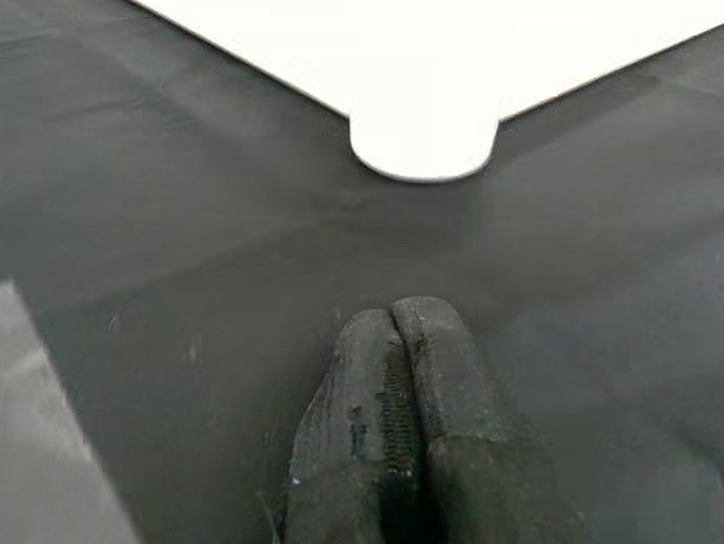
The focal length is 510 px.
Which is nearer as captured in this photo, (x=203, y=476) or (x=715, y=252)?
(x=203, y=476)

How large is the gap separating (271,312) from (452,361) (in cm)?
6.2

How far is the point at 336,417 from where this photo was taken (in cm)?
6.3

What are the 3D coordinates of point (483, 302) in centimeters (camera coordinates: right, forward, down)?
(2.9, 12.2, 0.7)

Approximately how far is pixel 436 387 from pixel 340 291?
58 millimetres

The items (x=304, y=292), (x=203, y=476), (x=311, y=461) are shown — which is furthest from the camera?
(x=304, y=292)

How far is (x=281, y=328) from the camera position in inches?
4.63

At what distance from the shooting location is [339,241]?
0.446 feet

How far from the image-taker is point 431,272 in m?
0.128

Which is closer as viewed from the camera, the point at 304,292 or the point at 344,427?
the point at 344,427

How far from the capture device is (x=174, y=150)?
0.180 m

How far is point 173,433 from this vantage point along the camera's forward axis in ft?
0.322

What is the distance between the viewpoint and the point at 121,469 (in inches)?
3.67

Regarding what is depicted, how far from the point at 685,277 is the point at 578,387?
54mm

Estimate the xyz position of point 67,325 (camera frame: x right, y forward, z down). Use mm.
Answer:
(-69, 118, 13)

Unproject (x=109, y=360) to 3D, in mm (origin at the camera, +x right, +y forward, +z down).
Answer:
(-56, 111, 20)

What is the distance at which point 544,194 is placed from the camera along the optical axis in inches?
6.26

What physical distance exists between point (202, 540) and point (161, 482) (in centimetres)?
1.9

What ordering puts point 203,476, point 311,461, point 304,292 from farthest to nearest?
point 304,292 → point 203,476 → point 311,461

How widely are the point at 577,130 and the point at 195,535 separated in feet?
0.603

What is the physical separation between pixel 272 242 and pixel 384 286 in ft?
0.126

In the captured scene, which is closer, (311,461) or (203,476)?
(311,461)

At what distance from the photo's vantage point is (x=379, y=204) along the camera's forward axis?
149 millimetres
